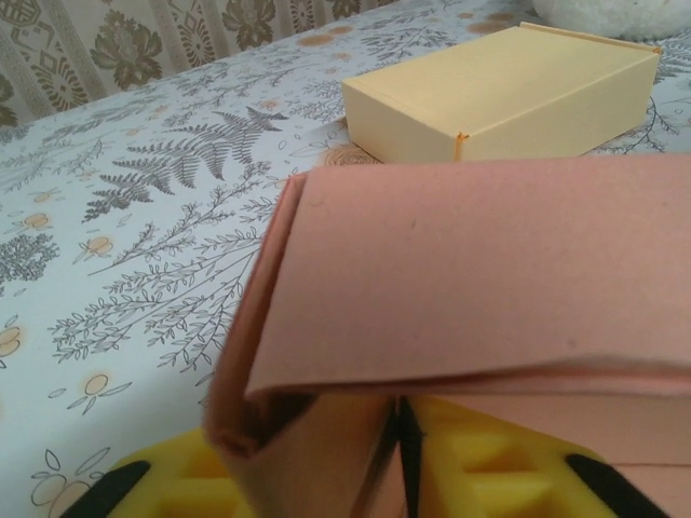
The estimated depth of the surface at (69, 318) from the camera is 185 millimeters.
Between the surface at (23, 385) and the surface at (429, 118), the more distant from the lens is the surface at (429, 118).
The distance between the camera and the surface at (269, 204) comes out to 235 millimeters.
The distance from the camera to the surface at (355, 160) is 261 millimeters.
